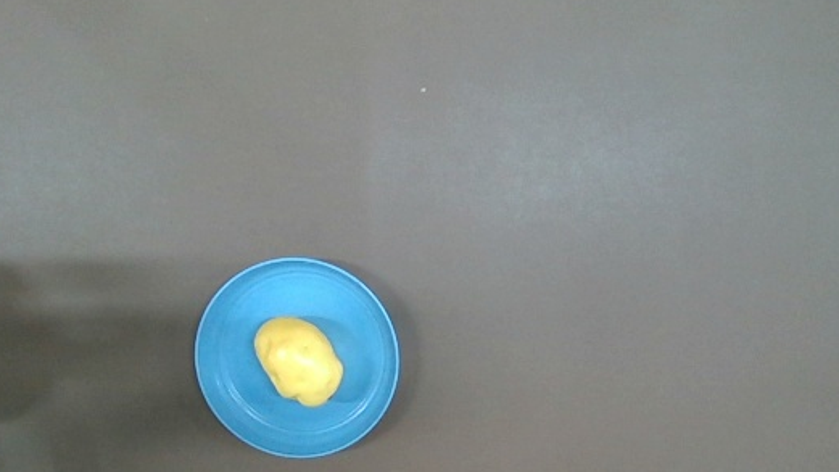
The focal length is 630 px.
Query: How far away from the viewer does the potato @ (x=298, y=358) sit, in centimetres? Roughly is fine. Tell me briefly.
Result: Depth: 57 cm.
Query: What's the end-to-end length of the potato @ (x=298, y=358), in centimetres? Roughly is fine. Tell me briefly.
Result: Roughly 9 cm.
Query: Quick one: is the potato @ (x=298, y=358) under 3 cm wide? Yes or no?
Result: no
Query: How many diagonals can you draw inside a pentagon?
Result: Five diagonals.
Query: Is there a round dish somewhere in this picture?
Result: Yes, there is.
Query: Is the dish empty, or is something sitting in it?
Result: It isn't empty; a single lumpy object is sitting in it.
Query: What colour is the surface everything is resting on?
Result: The surface is a brownish grey.
